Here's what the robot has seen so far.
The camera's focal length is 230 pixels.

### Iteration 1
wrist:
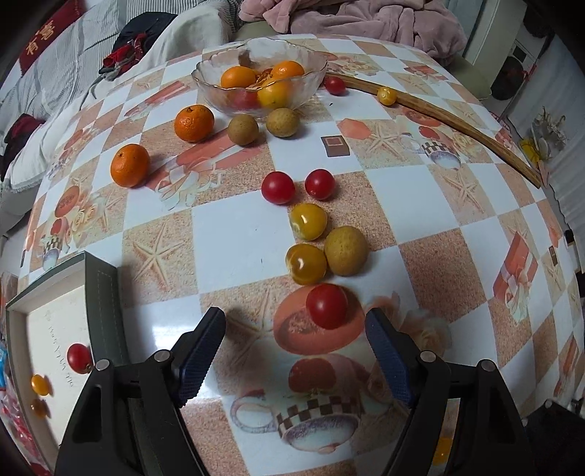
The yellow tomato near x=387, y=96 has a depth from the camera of 18.6 cm.
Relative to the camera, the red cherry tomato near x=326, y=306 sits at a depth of 11.1 cm.

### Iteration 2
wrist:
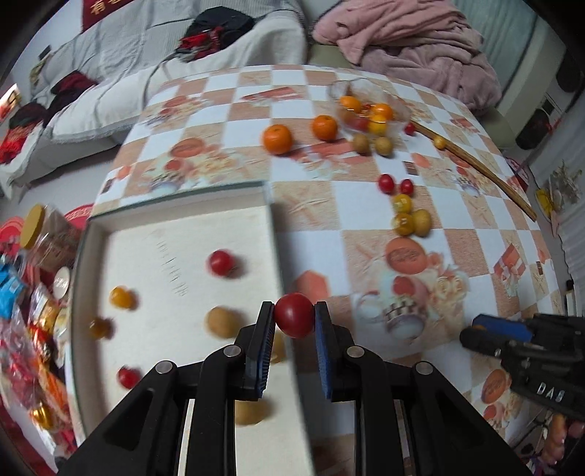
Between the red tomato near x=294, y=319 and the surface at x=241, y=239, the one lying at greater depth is the surface at x=241, y=239.
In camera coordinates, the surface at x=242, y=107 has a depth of 30.4 cm.
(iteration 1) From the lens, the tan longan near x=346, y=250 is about 11.6 cm away.
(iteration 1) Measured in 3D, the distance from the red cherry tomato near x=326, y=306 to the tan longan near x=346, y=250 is 3.1 cm.

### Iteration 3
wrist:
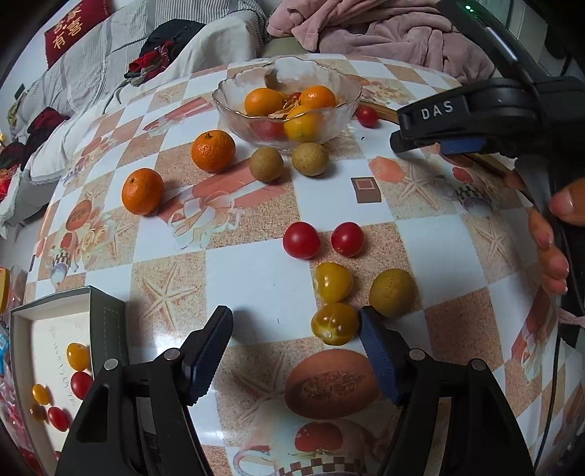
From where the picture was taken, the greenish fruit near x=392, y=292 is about 10.8 cm away.
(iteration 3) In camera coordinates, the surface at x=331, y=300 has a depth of 11.6 cm.

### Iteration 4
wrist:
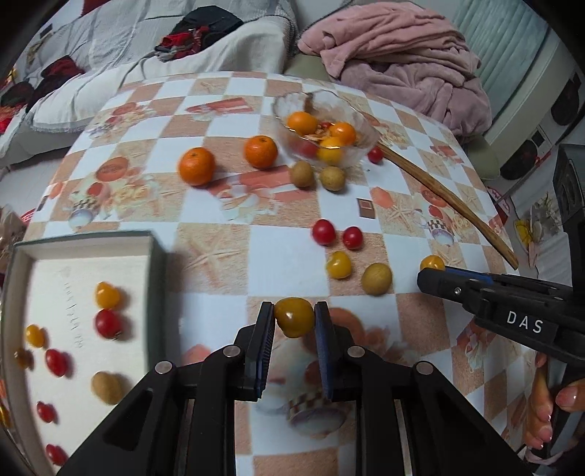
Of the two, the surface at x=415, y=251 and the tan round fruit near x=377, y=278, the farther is the surface at x=415, y=251.
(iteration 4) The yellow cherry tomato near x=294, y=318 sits 11.1 cm from the camera.
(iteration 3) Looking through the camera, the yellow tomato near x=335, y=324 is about 10.6 cm away.
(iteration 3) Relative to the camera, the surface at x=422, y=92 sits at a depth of 24.2 cm.
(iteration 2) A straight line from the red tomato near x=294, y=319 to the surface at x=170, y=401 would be 7.2 cm long.
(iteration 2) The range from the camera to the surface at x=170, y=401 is 4.9 cm.
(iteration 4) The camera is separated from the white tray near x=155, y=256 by 14.4 cm.
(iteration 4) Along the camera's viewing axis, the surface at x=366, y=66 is 49.1 cm out.
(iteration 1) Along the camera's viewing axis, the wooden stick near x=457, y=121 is 18.8 cm out.
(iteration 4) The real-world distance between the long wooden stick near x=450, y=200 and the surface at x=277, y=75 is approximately 37.5 cm.
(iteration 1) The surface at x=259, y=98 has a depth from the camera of 14.9 cm.
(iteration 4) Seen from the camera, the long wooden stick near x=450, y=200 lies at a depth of 27.0 cm.
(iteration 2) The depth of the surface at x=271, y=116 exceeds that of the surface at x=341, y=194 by 5.6 cm.
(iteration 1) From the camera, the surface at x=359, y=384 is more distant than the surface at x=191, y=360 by 4.2 cm.
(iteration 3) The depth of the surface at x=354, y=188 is 16.2 cm.
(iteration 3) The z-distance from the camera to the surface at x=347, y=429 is 9.5 cm.
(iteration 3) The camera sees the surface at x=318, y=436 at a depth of 9.4 cm.
